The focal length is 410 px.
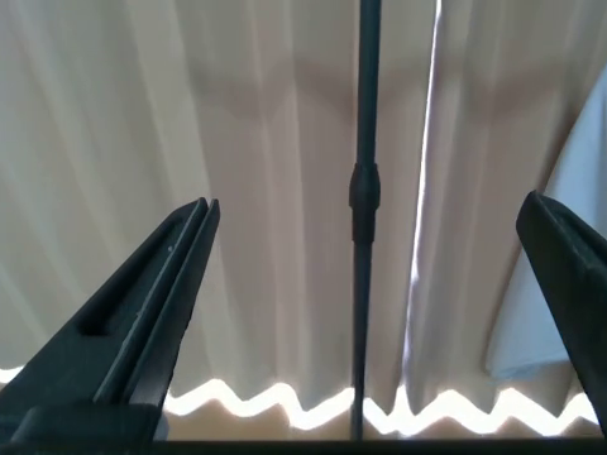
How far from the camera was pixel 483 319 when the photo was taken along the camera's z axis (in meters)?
0.805

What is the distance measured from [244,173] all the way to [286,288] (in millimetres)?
258

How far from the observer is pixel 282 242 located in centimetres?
77.9

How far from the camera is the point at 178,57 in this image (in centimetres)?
63.3

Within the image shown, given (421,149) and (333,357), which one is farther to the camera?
(333,357)

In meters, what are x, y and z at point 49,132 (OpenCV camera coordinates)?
(-0.433, -0.165, 0.744)

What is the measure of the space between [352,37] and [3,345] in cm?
121.3

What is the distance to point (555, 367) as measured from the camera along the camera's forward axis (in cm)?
84.6

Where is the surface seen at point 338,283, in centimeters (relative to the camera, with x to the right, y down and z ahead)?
(7.1, 11.1, 82.4)

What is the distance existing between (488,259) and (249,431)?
0.728 m

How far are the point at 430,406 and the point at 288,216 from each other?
62.0 centimetres

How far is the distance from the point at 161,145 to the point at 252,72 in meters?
0.215

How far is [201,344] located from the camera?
40.22 inches

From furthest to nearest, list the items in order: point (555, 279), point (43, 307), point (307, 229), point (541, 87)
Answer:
1. point (43, 307)
2. point (307, 229)
3. point (541, 87)
4. point (555, 279)

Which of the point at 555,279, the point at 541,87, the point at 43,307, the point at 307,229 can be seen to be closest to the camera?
the point at 555,279

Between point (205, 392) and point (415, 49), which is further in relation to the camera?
point (205, 392)

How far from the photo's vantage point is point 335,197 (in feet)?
2.358

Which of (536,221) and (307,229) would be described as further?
(307,229)

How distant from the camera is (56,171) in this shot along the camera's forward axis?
79.1 cm

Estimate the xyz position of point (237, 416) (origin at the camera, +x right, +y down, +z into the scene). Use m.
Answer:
(-0.168, 0.486, 1.077)

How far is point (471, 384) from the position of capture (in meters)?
0.922

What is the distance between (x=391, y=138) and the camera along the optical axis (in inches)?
24.91

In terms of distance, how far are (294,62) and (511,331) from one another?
0.631 meters
